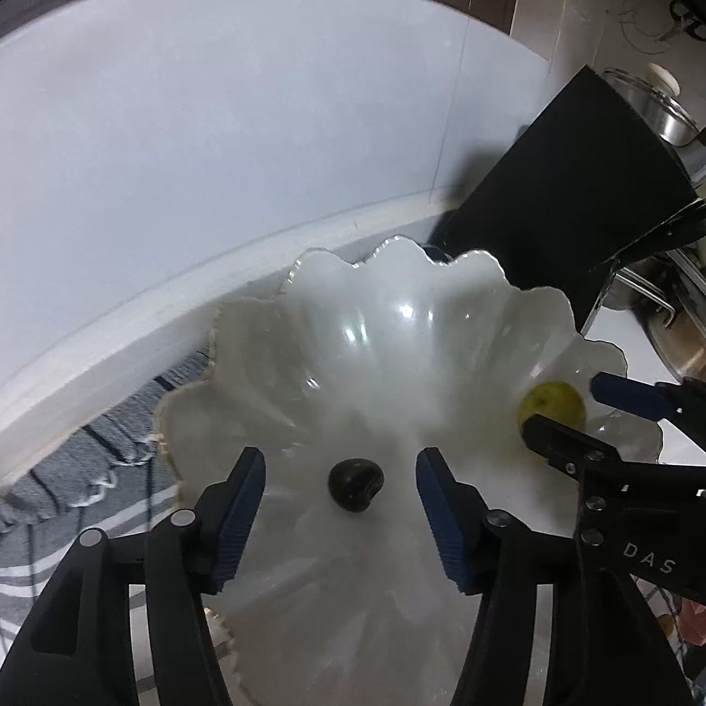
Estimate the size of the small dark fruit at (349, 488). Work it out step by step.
Actual span ≈ 2.8 cm
Edges: (337, 505), (369, 460)
Span in pixels = sqrt((369 - 337)^2 + (505 - 460)^2) = 55 px
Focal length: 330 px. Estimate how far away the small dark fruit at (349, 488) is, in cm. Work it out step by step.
Depth = focal length * actual span / span in pixels = 330 * 2.8 / 55 = 16.8 cm
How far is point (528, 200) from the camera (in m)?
0.191
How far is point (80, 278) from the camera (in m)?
0.144
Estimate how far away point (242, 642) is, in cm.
9.1
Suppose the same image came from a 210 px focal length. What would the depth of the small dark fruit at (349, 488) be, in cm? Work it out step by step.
Depth = focal length * actual span / span in pixels = 210 * 2.8 / 55 = 10.7 cm
